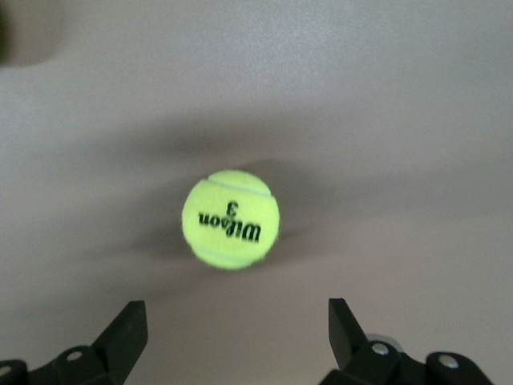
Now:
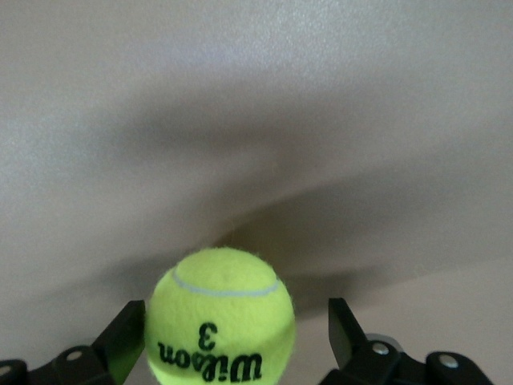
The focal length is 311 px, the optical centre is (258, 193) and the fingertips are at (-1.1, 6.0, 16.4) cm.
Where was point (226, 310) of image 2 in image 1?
[244, 197]
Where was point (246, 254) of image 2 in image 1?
[253, 176]
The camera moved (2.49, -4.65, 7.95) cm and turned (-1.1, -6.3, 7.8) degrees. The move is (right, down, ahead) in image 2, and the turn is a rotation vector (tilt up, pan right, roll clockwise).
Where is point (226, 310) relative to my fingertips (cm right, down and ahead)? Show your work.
Same point in image 1: (244, 197)
Lens distortion: small
Without the rotation = (244, 197) rotated by (1.1, 6.3, -7.8) degrees = (278, 191)
Shift in y = 191 - 310 = -119 px
Pixels from centre = 191 - 193 = -2 px
Depth = (focal length * move down - pixels from centre * move ahead) / shift = (311 * (-4.65) - (-2) * 7.95) / (-119) = (-1446.15 - (-15.9)) / (-119) = -1430.25 / (-119) = 12.0 cm
Right of the camera = (x - centre x) * depth / focal length = (226 - 258) * 12.0 / 311 = -1.2 cm
Down from the camera = (y - centre y) * depth / focal length = (310 - 193) * 12.0 / 311 = 4.5 cm
Offset = (right, down, depth) - fingertips = (-1.2, 4.5, 12.0) - (-1.1, 6.0, 16.4) = (-0.1, -1.5, -4.4) cm
Between the fingers? no
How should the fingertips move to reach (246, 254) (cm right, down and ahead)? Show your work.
Same point in image 1: (253, 176)
Lens distortion: small
Without the rotation = (253, 176) rotated by (1.1, 6.3, -7.8) degrees = (285, 168)
Shift in y = 168 - 254 = -86 px
Pixels from centre = 168 - 193 = -25 px
Depth = (focal length * move down - pixels from centre * move ahead) / shift = (311 * (-4.65) - (-25) * 7.95) / (-86) = (-1446.15 - (-198.75)) / (-86) = -1247.4 / (-86) = 14.5 cm
Right of the camera = (x - centre x) * depth / focal length = (246 - 258) * 14.5 / 311 = -0.6 cm
Down from the camera = (y - centre y) * depth / focal length = (254 - 193) * 14.5 / 311 = 2.8 cm
Offset = (right, down, depth) - fingertips = (-0.6, 2.8, 14.5) - (-1.1, 6.0, 16.4) = (0.5, -3.2, -1.9) cm
Between the fingers? no
